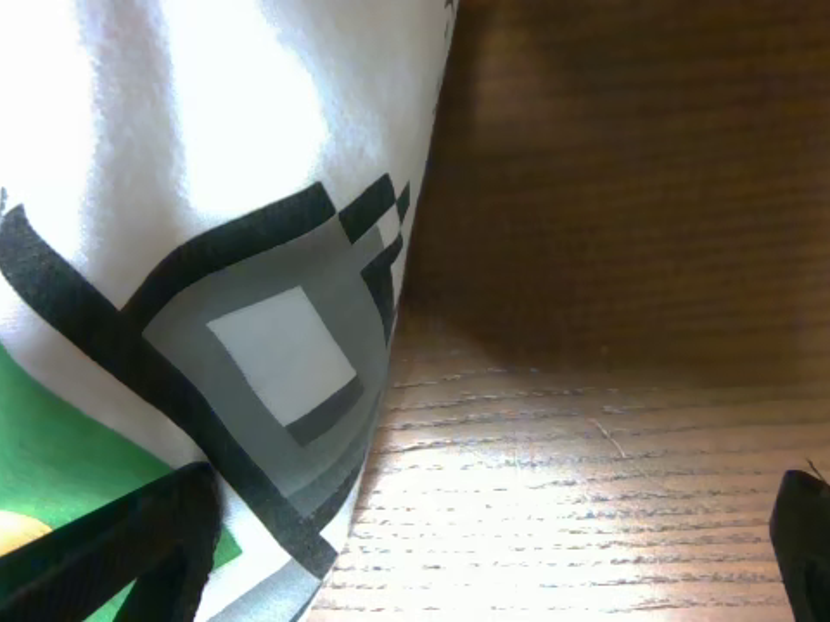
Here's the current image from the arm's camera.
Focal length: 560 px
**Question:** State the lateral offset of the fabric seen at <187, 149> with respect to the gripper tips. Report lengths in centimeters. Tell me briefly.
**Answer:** About 4.0 cm left, I think.

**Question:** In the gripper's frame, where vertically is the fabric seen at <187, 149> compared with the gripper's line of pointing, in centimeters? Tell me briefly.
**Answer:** Estimate: 6.0 cm up.

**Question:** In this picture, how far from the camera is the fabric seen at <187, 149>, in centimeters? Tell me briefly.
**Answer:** About 7.2 cm.

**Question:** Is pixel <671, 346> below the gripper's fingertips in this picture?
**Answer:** No.

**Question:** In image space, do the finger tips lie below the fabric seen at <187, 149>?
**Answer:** Yes.

